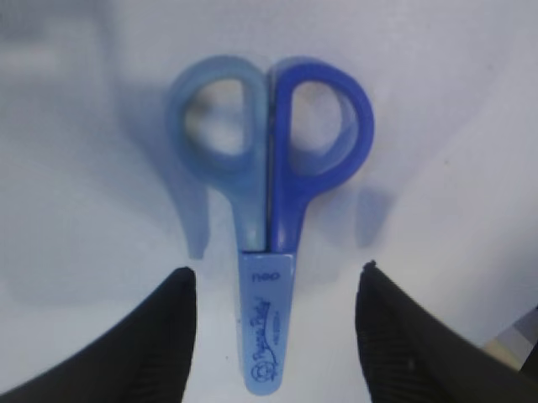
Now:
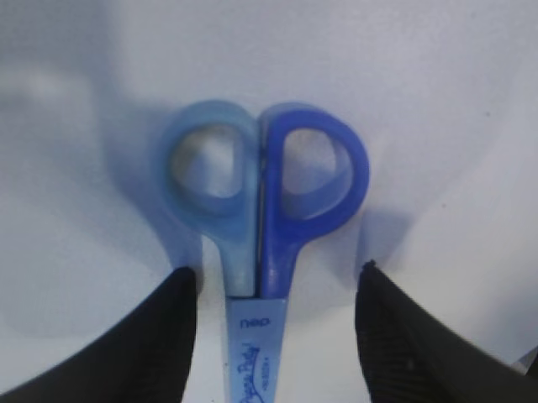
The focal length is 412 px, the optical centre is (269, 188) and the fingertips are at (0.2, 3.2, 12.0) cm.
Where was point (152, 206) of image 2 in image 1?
[166, 163]
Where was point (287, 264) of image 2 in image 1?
[295, 219]
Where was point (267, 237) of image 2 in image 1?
[277, 192]
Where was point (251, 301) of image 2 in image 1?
[262, 256]
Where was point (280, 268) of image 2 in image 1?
[289, 223]
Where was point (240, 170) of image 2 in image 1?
[250, 126]
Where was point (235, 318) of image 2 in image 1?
[247, 272]
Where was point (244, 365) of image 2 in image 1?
[256, 319]
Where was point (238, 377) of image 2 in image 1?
[250, 331]
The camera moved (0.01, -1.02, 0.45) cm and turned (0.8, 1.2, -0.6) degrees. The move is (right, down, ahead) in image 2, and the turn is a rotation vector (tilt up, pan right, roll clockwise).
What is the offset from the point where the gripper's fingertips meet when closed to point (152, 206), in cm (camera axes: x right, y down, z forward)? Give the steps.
Match in image 1: (166, 163)
Lens distortion: small
With the camera's turn undone = (166, 163) rotated by (-0.8, -1.2, 0.6) degrees = (157, 168)
Shift in y = 168 - 206 = -38 px
Pixels from centre = 168 - 188 = -20 px
Depth = (focal length * move down - pixels from centre * move ahead) / shift = (412 * (-1.02) - (-20) * 0.45) / (-38) = (-420.24 - (-9)) / (-38) = -411.24 / (-38) = 10.8 cm
Right of the camera = (x - centre x) * depth / focal length = (152 - 269) * 10.8 / 412 = -3.1 cm
Down from the camera = (y - centre y) * depth / focal length = (206 - 188) * 10.8 / 412 = 0.5 cm
From the fingertips = (right, down, depth) - fingertips = (-3.1, 0.5, 10.8) - (0.2, 3.2, 12.0) = (-3.3, -2.7, -1.2) cm
Would closing now pinch that exact spot? no
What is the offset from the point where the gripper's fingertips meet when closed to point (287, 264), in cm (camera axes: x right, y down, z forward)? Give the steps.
Match in image 1: (295, 219)
Lens distortion: small
With the camera's turn undone = (295, 219) rotated by (-0.8, -1.2, 0.6) degrees = (286, 225)
Shift in y = 225 - 264 = -39 px
Pixels from centre = 225 - 188 = 37 px
Depth = (focal length * move down - pixels from centre * move ahead) / shift = (412 * (-1.02) - 37 * 0.45) / (-39) = (-420.24 - 16.65) / (-39) = -436.89 / (-39) = 11.2 cm
Right of the camera = (x - centre x) * depth / focal length = (287 - 269) * 11.2 / 412 = 0.5 cm
Down from the camera = (y - centre y) * depth / focal length = (264 - 188) * 11.2 / 412 = 2.1 cm
From the fingertips = (right, down, depth) - fingertips = (0.5, 2.1, 11.2) - (0.2, 3.2, 12.0) = (0.3, -1.1, -0.8) cm
Would closing now pinch that exact spot? maybe
